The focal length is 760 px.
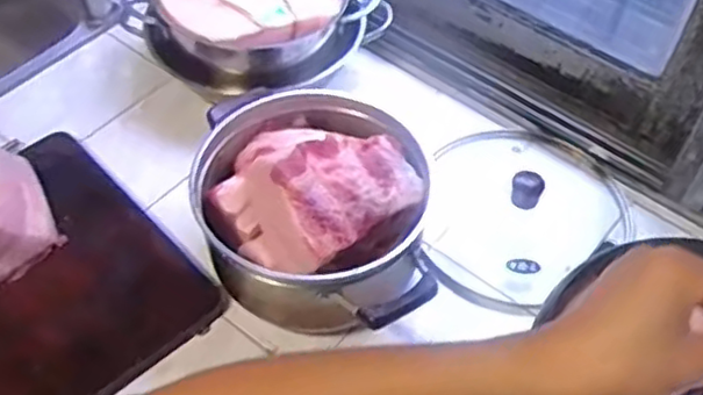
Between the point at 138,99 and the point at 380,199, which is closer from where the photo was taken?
the point at 380,199

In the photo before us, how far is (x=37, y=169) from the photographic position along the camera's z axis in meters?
0.879

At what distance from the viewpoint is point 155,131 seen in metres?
0.994

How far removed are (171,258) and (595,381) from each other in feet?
1.848

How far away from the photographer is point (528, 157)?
37.04 inches

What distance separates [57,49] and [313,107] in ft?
1.477

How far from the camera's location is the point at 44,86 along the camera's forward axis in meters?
1.033

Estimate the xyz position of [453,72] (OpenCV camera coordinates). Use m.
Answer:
(0.137, -0.166, 1.024)

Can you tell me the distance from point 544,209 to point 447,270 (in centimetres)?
13.6

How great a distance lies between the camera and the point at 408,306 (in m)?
0.713

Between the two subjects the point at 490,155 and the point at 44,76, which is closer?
the point at 490,155

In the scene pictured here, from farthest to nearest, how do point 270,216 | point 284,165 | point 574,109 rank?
point 574,109 → point 270,216 → point 284,165

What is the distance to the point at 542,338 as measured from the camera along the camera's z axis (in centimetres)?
37.5

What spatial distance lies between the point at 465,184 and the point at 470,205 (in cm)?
2.8

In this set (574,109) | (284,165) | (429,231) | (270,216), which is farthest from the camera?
(574,109)

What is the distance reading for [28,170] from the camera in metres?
0.858

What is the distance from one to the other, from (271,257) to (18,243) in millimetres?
271

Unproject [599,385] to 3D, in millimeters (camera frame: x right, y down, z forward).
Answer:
(120, 91, 364)

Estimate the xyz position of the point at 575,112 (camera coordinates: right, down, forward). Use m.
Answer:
(0.291, -0.110, 0.991)

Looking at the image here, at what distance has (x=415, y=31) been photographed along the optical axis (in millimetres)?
1033

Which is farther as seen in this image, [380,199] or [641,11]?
[641,11]

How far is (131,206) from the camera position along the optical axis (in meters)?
0.865

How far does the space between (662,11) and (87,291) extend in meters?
0.726
